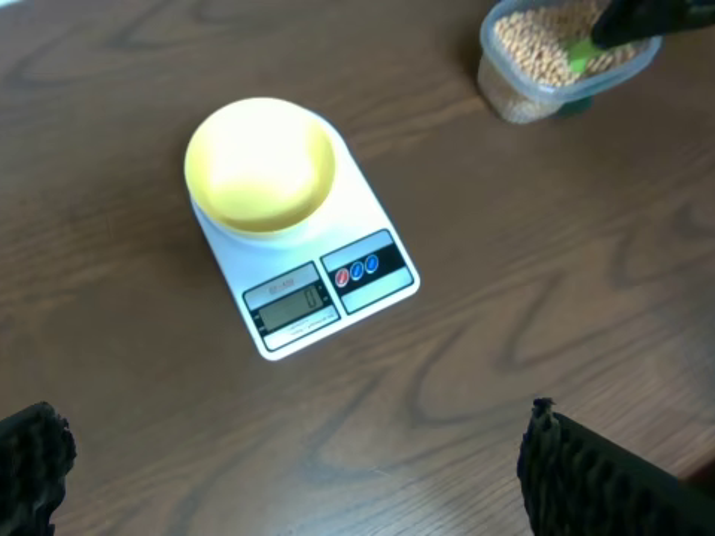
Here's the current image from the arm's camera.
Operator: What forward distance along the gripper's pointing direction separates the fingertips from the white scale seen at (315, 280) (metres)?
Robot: Ignoring sideways offset, the white scale seen at (315, 280) is ahead of the fingertips along the approach axis by 0.295 metres.
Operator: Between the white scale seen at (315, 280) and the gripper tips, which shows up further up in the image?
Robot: In the image, the white scale seen at (315, 280) appears further up.
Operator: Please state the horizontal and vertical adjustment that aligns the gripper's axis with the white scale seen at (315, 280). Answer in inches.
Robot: In the tool frame, pointing the fingers straight at the white scale seen at (315, 280) calls for a shift of 0.5 inches to the right and 4.7 inches down.
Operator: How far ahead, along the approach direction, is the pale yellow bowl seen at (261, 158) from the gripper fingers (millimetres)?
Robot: The pale yellow bowl seen at (261, 158) lies ahead of the gripper tips, along the gripper axis, by 349 millimetres.
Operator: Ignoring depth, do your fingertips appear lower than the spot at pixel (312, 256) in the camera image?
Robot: Yes.
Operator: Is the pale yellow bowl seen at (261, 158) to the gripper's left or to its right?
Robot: With respect to the fingers, the pale yellow bowl seen at (261, 158) is located on the left.
